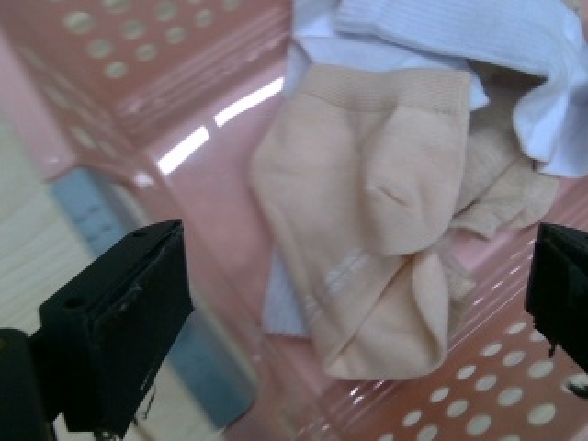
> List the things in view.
There are beige and white socks in a pink basket with a grey handle, and black gripper fingers at the edges.
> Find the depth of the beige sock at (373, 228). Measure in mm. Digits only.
148
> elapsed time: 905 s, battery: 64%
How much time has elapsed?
The elapsed time is 905 s.
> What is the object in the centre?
A beige sock
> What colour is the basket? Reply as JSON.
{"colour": "pink"}
